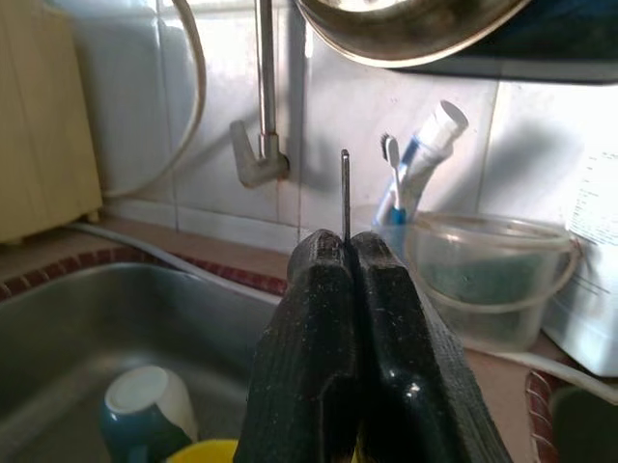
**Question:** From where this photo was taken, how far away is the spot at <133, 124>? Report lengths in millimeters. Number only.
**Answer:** 522

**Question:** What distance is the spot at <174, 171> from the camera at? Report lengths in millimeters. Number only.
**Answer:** 517

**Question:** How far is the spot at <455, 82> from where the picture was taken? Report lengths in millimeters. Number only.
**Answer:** 356

